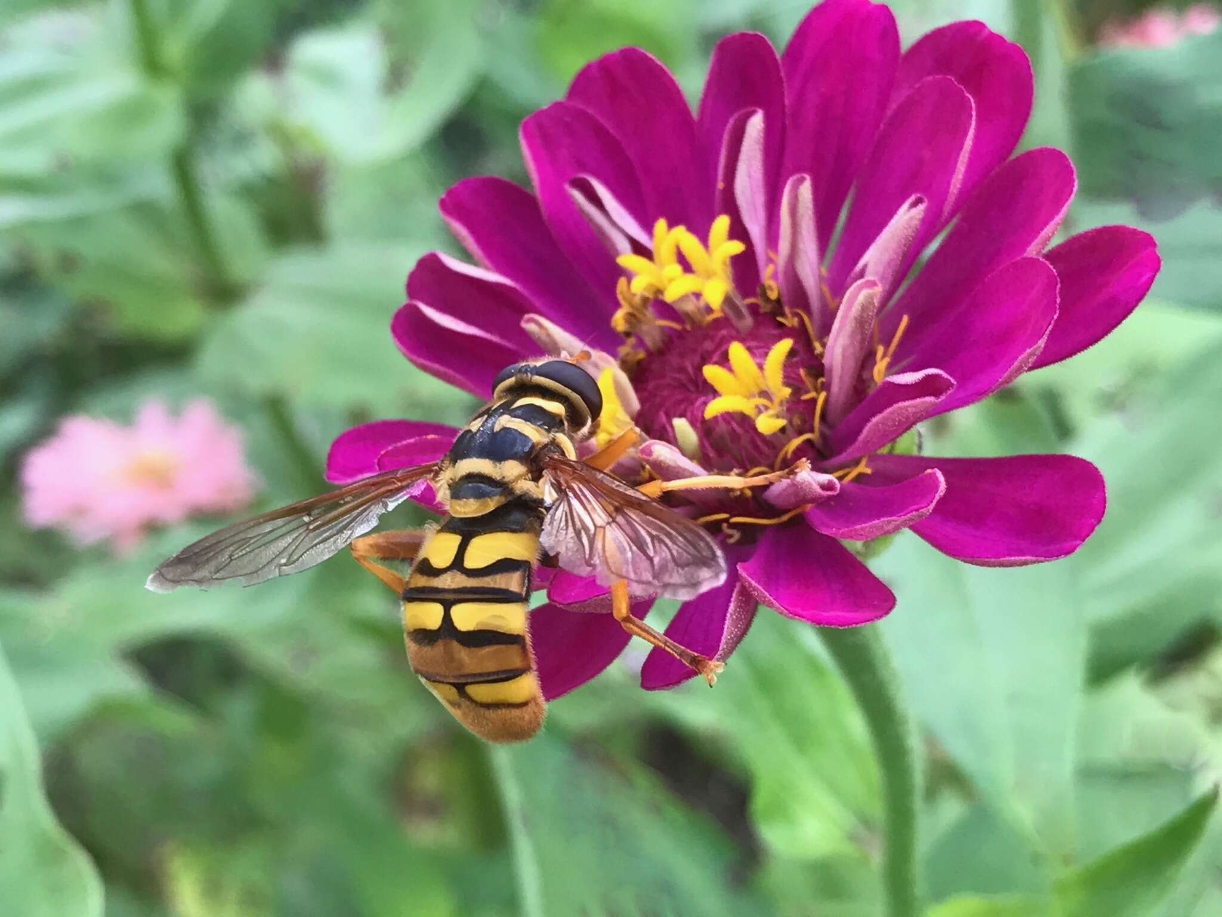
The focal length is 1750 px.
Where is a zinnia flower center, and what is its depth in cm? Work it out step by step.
Pixel: (726, 357)
Opposite edges: (621, 257), (851, 477)
Size in the image = √((851 − 621)² + (477 − 257)²) = 318 px
Real size ≈ 1.8 cm
Distance from the camera = focal length × real size / size in the image = 1750 × 1.8 / 318 = 9.9 cm
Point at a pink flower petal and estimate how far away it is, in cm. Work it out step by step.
Pixel: (1007, 506)
Opposite edges: (875, 474), (1102, 511)
Size in the image = √((1102 − 875)² + (511 − 474)²) = 230 px
Real size ≈ 1.1 cm
Distance from the camera = focal length × real size / size in the image = 1750 × 1.1 / 230 = 8.4 cm
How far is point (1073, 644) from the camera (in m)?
0.107
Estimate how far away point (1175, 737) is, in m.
0.138
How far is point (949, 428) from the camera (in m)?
0.113
